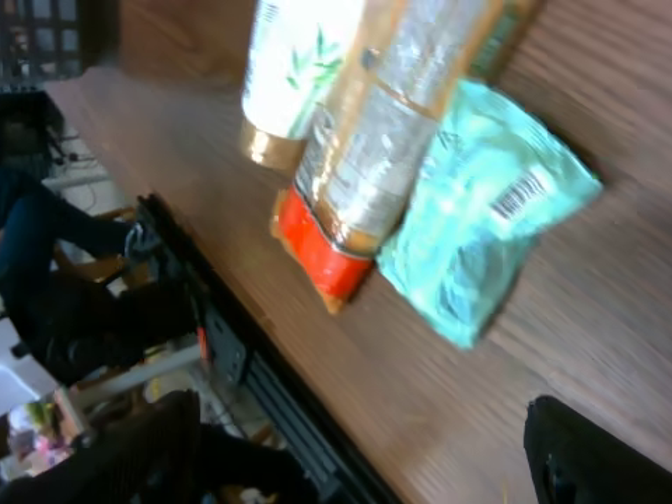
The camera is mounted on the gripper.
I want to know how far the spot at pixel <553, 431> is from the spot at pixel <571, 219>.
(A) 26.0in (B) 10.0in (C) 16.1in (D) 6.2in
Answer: D
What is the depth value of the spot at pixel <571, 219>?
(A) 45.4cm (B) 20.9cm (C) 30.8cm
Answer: B
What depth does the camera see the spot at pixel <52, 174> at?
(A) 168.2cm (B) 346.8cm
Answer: B
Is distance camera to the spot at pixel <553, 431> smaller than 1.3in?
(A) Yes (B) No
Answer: B
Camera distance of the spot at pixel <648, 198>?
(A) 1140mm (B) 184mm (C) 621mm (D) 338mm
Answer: B
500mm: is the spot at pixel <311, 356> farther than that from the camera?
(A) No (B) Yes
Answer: A
